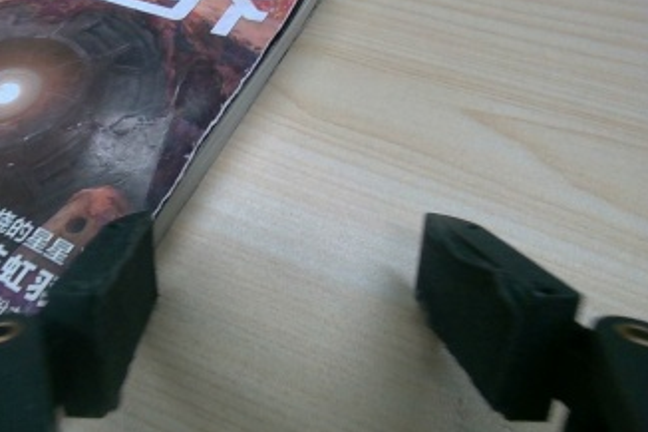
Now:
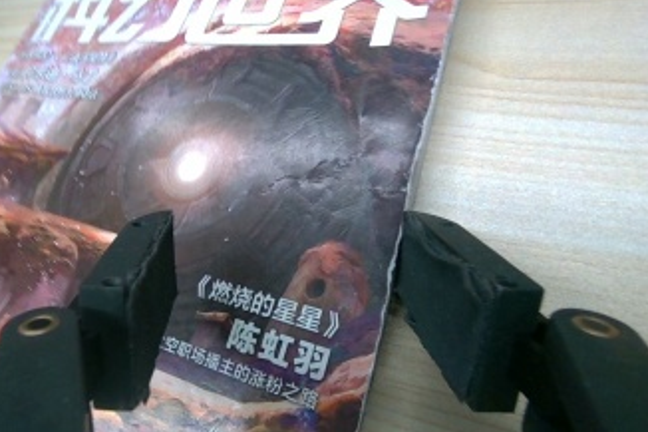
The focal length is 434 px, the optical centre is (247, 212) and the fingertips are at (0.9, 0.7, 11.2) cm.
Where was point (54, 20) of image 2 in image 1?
out of view
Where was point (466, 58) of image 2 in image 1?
[287, 92]
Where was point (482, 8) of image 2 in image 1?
[314, 54]
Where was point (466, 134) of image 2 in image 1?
[264, 156]
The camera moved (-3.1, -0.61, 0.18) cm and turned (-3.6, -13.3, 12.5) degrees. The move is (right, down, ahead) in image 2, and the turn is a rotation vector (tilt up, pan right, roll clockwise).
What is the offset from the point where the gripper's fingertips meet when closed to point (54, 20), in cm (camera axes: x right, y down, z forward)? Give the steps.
Match in image 1: out of view, so can't triangulate
Depth by eye: about 19.8 cm
Right of the camera = (x - centre x) * depth / focal length = (54 - 247) * 19.8 / 434 = -8.8 cm
Down from the camera = (y - centre y) * depth / focal length = (20 - 212) * 19.8 / 434 = -8.8 cm
Offset = (right, down, depth) - fingertips = (-8.8, -8.8, 19.8) - (0.9, 0.7, 11.2) = (-9.7, -9.5, 8.6) cm
Between the fingers? no
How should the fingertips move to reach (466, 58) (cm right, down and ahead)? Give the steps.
Match in image 1: (287, 92)
Lens distortion: small
Without the rotation = (287, 92) rotated by (3.6, 13.3, -12.5) degrees = (361, 39)
Disparity in x = 361 - 466 = -105 px
Pixels from centre = 361 - 247 = 114 px
Depth = (focal length * move right - pixels from centre * move ahead) / disparity = (434 * (-3.1) - 114 * 0.18) / (-105) = (-1345.4 - 20.52) / (-105) = -1365.92 / (-105) = 13.0 cm
Right of the camera = (x - centre x) * depth / focal length = (466 - 247) * 13.0 / 434 = 6.6 cm
Down from the camera = (y - centre y) * depth / focal length = (58 - 212) * 13.0 / 434 = -4.6 cm
Offset = (right, down, depth) - fingertips = (6.6, -4.6, 13.0) - (0.9, 0.7, 11.2) = (5.7, -5.3, 1.8) cm
Between the fingers? no
